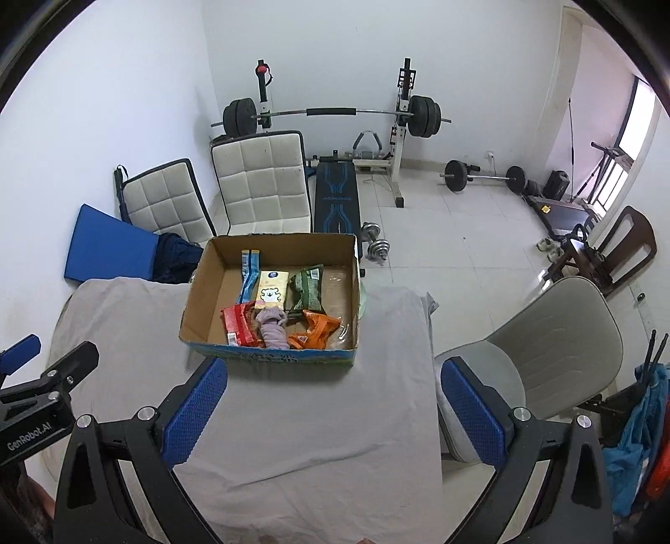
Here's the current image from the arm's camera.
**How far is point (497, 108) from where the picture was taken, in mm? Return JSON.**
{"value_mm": 1546}

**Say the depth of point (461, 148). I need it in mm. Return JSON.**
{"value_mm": 1976}

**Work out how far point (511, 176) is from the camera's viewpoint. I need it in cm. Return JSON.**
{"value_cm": 204.3}

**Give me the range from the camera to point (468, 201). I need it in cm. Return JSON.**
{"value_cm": 197.6}

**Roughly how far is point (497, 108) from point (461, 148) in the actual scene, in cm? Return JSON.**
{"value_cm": 57.9}

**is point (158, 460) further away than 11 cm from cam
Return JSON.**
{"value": false}

